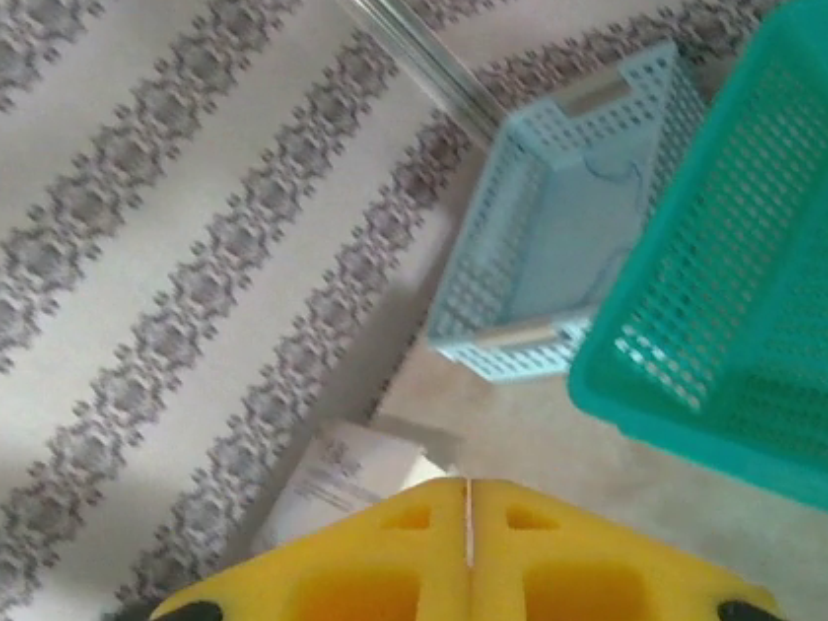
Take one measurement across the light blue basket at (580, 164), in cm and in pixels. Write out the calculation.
Real size ≈ 32.5 cm
Edge pixels: (469, 367), (641, 52)
Size in the image = √((641 − 469)² + (367 − 52)²) = 359 px
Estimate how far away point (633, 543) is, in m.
0.074
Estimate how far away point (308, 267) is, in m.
0.832
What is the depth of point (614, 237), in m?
0.703
